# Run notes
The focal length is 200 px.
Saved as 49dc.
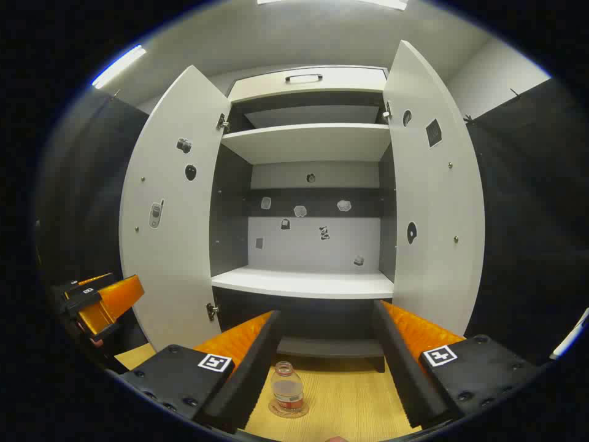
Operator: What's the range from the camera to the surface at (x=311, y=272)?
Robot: The scene depth at the surface at (x=311, y=272) is 0.686 metres.
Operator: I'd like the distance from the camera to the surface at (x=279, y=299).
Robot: The scene depth at the surface at (x=279, y=299) is 0.761 metres.
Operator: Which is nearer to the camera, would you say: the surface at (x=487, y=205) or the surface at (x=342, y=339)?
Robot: Looking at the surface at (x=487, y=205) and the surface at (x=342, y=339), the camera sits closer to the surface at (x=342, y=339).
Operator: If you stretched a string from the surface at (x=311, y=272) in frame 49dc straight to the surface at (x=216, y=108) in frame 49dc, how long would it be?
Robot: The vector from the surface at (x=311, y=272) in frame 49dc to the surface at (x=216, y=108) in frame 49dc has a length of 0.686 metres.
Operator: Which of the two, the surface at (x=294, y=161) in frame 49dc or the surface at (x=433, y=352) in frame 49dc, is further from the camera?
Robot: When the surface at (x=294, y=161) in frame 49dc and the surface at (x=433, y=352) in frame 49dc are compared by camera distance, the farther is the surface at (x=294, y=161) in frame 49dc.
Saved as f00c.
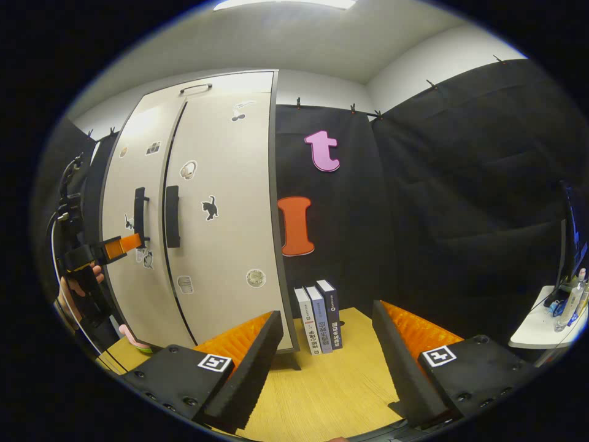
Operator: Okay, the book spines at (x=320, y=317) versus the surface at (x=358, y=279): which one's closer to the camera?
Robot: Of the book spines at (x=320, y=317) and the surface at (x=358, y=279), the one in front from the camera's view is the book spines at (x=320, y=317).
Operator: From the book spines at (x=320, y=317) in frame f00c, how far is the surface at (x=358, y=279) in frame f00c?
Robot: The distance separating the book spines at (x=320, y=317) in frame f00c and the surface at (x=358, y=279) in frame f00c is roughly 0.595 metres.
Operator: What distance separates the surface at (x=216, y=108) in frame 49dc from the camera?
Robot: The distance from the camera to the surface at (x=216, y=108) in frame 49dc comes out to 0.439 metres.
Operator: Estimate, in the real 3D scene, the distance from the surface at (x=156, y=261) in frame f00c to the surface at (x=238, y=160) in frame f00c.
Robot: The Euclidean distance from the surface at (x=156, y=261) in frame f00c to the surface at (x=238, y=160) in frame f00c measures 0.307 metres.
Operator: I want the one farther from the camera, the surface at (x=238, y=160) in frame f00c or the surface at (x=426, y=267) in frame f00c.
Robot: Out of the surface at (x=238, y=160) in frame f00c and the surface at (x=426, y=267) in frame f00c, the one further from the camera is the surface at (x=426, y=267) in frame f00c.
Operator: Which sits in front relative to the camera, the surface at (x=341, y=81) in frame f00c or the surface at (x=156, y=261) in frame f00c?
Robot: Measured from the camera, the closer of the surface at (x=341, y=81) in frame f00c and the surface at (x=156, y=261) in frame f00c is the surface at (x=156, y=261) in frame f00c.
